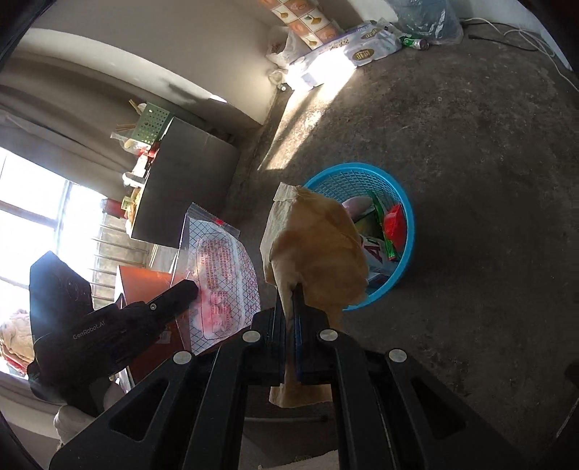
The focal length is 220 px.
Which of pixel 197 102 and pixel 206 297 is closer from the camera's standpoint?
pixel 206 297

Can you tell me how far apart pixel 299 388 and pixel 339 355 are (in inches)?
1.64

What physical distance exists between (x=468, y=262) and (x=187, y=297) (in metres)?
0.509

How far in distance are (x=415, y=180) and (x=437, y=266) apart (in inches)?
8.62

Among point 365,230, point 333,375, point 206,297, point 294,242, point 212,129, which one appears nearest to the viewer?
point 333,375

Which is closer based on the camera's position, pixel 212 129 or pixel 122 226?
pixel 212 129

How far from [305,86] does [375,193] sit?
0.768 m

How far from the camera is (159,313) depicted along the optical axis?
14.7 cm

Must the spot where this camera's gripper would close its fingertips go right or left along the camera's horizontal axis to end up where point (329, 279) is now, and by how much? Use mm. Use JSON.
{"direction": "right", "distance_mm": 21}

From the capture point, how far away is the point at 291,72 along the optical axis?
32.97 inches

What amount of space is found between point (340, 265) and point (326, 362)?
58mm

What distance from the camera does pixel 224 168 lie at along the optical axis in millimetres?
1008

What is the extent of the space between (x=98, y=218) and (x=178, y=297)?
7.183ft

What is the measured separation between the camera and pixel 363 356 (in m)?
0.064

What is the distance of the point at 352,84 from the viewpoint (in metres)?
0.677

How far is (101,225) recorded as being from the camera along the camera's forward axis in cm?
155.9

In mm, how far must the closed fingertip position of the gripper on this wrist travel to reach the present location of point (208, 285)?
78

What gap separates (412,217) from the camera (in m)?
0.278

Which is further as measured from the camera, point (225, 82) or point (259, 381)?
point (225, 82)

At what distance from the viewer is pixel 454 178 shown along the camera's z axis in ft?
1.336

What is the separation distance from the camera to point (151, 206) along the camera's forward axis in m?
0.796

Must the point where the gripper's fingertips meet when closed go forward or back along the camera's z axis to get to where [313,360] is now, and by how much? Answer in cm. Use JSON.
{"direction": "back", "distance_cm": 6.1}

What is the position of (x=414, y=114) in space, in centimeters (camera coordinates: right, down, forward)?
(37.2, -36.4, 49.8)

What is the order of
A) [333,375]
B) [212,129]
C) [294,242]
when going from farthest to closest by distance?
[212,129]
[294,242]
[333,375]

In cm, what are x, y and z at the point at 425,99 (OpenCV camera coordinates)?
(41.6, -41.8, 47.4)

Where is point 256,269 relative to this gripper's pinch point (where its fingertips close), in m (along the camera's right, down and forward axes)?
(-0.112, 0.076, 0.668)

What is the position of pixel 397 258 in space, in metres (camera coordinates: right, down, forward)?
(0.190, 0.034, 0.350)
